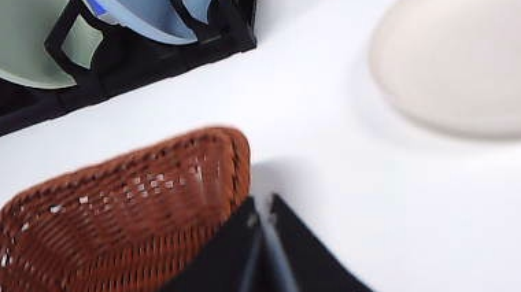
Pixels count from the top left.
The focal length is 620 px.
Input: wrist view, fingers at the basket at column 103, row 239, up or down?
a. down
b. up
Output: a.
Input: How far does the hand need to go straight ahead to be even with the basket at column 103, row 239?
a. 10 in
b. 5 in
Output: a.
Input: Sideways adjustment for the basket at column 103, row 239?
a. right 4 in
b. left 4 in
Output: b.
